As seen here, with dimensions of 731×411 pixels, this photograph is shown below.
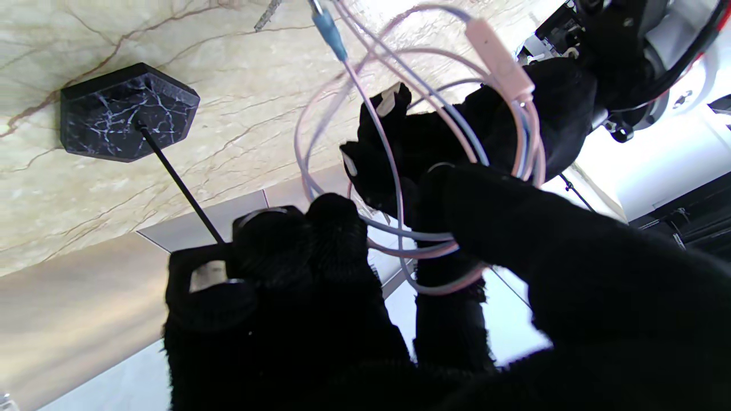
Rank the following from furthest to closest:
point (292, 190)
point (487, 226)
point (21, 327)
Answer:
point (292, 190) → point (21, 327) → point (487, 226)

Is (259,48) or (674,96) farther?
(259,48)

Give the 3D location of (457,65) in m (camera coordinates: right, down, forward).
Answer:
(0.191, -0.290, 0.646)

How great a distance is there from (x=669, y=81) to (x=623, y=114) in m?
0.027

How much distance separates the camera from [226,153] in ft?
1.250

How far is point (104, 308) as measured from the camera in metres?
0.384

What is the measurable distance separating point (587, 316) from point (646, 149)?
4.795 m

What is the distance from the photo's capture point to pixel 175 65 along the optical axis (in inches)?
9.28

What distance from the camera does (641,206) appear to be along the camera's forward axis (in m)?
4.005

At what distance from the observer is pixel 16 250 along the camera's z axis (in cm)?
29.1

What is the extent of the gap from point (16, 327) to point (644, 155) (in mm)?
4933

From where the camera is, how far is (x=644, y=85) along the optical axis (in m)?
0.165

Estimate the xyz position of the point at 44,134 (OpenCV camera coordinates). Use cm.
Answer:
(-22.5, -5.0, 21.4)

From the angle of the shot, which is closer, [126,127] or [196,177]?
[126,127]

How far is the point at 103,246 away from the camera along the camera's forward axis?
393mm

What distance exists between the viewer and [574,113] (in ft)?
0.524

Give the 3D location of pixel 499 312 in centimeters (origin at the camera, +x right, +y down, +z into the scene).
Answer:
(41.0, 32.7, 95.0)

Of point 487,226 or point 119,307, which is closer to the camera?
point 487,226

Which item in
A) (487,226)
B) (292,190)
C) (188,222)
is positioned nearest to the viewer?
(487,226)

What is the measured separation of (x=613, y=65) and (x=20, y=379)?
0.576m

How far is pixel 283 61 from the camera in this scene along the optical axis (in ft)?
1.012

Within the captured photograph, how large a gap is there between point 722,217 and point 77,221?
5191 mm

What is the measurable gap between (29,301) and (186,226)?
0.612 feet
